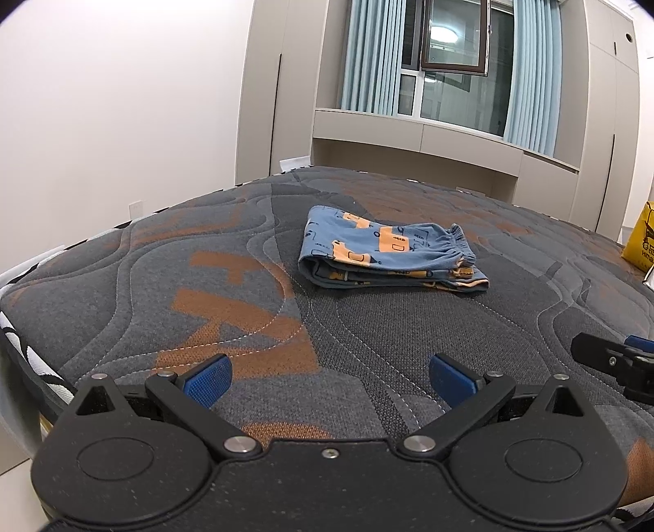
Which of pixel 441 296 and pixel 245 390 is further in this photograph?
pixel 441 296

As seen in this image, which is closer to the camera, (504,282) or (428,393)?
(428,393)

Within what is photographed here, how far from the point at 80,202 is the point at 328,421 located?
1.39 metres

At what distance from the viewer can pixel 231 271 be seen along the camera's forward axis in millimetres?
331

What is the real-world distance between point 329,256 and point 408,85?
252.5cm

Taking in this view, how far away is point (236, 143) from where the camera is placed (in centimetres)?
195.8

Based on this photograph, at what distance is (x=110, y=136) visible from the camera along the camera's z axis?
0.99 m

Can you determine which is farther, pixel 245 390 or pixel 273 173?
pixel 273 173

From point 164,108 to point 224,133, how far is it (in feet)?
1.91

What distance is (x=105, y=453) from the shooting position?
0.05 m

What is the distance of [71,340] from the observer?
0.592ft

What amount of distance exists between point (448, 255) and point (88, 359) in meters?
0.39

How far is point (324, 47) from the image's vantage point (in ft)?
5.29

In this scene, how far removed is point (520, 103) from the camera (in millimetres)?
1779

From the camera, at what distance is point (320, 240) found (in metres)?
0.34

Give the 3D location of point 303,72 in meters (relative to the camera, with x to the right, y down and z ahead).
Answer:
(-0.182, -1.383, 1.676)

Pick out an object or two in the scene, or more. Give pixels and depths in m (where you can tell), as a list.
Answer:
- pants (384,252): 0.361 m
- bed (123,287): 0.274 m
- yellow bag (642,242)

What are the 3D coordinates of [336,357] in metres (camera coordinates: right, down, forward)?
(0.004, 0.057, 0.230)
